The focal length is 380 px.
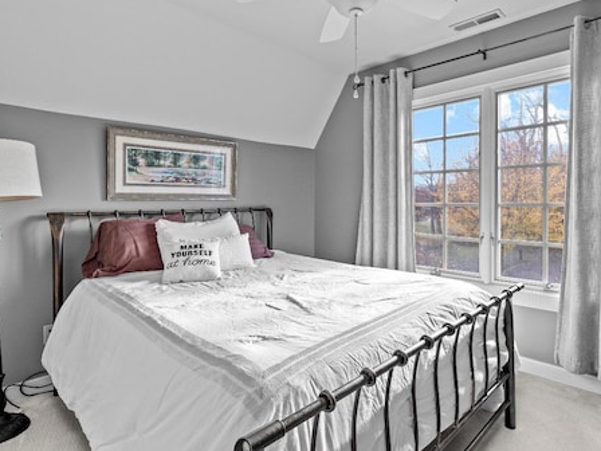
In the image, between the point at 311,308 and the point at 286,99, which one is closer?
the point at 311,308

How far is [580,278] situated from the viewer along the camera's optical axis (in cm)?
221

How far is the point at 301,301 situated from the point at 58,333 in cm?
146

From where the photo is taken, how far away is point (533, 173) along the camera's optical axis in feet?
8.45

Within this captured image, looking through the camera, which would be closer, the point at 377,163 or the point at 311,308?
the point at 311,308

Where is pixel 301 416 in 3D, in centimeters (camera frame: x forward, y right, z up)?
(88, 1, -44)

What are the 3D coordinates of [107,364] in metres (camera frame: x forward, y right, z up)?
(1.68, -0.81, -0.59)

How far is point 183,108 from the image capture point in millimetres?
3068

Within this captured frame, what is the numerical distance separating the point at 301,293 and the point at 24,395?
76.3 inches

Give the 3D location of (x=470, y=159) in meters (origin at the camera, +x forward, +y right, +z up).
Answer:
(2.92, 1.38, 0.54)

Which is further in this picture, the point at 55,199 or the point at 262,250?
the point at 262,250

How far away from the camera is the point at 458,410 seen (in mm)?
1563

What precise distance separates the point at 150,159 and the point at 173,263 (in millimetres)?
1066

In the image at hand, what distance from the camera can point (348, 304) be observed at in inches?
70.2

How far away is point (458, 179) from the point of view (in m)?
3.00

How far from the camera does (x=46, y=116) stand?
2589mm

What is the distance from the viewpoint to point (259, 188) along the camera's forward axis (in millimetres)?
3735

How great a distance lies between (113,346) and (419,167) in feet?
8.75

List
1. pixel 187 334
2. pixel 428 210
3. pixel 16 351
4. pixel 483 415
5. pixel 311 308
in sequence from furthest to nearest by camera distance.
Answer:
pixel 428 210, pixel 16 351, pixel 483 415, pixel 311 308, pixel 187 334

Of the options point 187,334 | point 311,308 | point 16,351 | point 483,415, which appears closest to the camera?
point 187,334

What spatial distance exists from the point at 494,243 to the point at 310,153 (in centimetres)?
215

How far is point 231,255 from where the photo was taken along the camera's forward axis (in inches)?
105

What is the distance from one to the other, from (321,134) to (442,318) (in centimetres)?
282
